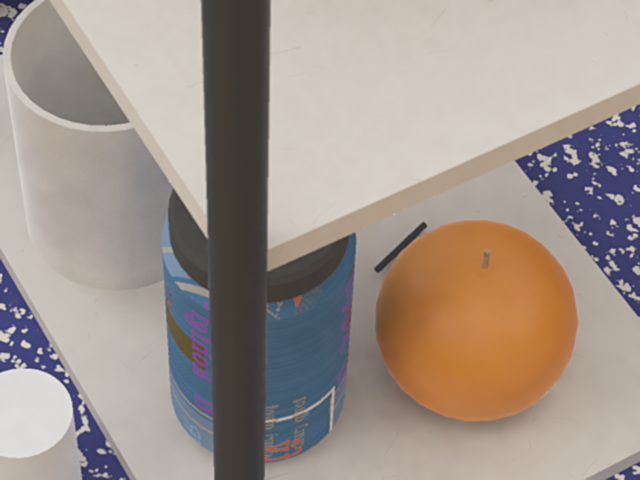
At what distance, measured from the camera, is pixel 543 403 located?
846mm

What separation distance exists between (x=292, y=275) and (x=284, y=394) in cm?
7.3

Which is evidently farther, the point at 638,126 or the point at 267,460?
the point at 638,126

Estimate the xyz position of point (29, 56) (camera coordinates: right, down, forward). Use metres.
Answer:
(-0.120, -0.076, 0.837)

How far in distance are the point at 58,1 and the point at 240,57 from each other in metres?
0.159

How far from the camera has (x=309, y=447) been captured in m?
0.822

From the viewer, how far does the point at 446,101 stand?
23.64 inches

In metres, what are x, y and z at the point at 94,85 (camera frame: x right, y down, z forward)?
(-0.098, -0.067, 0.882)

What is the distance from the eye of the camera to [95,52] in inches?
24.00

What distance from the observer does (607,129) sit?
3.110 feet

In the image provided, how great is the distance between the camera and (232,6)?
466 mm

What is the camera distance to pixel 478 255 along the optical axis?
796 millimetres

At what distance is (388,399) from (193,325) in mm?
124

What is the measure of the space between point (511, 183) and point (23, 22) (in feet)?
0.775

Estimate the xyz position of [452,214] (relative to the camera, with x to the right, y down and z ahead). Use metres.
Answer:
(0.059, -0.011, 0.903)

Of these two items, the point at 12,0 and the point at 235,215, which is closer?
the point at 235,215

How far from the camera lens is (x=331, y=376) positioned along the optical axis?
2.598 ft

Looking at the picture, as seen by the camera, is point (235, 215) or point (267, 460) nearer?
point (235, 215)

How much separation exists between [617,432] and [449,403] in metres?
0.082

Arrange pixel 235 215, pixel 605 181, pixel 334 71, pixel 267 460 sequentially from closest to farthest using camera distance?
pixel 235 215
pixel 334 71
pixel 267 460
pixel 605 181

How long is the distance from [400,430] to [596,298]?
110 mm

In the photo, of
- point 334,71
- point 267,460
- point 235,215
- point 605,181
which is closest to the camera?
point 235,215

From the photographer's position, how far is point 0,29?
3.195 feet
